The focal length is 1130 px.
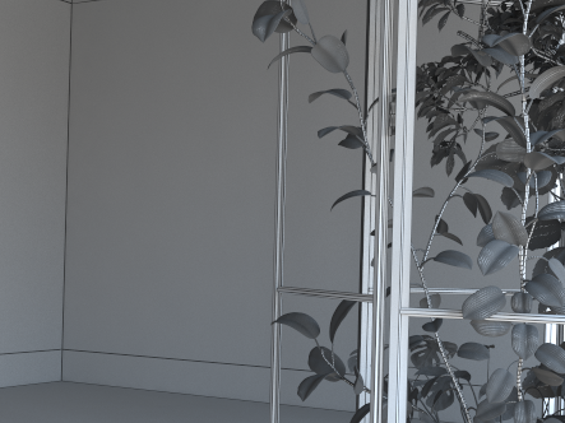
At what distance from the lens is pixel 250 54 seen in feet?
33.5

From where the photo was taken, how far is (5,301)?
10.4m

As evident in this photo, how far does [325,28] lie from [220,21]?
3.60ft

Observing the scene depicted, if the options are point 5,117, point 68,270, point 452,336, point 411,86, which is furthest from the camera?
point 68,270

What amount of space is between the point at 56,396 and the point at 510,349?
3.92 meters

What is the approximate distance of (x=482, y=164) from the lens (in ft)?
12.4

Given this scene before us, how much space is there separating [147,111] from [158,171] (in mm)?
593

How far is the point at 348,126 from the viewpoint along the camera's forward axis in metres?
3.21

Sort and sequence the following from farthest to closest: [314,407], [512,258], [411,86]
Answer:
[314,407]
[411,86]
[512,258]

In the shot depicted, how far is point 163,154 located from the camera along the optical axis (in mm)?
10616

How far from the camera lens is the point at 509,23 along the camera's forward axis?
390 centimetres

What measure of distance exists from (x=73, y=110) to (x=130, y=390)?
2.86m

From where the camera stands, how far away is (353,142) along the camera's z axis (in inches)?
132

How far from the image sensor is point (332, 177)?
9721mm

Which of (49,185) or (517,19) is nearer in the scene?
(517,19)

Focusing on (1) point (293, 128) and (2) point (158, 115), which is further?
(2) point (158, 115)

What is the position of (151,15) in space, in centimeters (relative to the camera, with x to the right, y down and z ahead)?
(-125, -186, 1077)

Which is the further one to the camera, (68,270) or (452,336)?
(68,270)

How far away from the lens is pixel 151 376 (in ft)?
34.7

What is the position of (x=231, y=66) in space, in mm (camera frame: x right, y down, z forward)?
(-465, -1307, 10290)

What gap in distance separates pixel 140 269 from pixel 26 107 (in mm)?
1887

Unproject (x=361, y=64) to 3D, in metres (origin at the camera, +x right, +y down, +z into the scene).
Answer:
(0.66, -1.24, 9.64)

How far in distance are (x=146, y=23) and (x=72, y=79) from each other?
1.02m
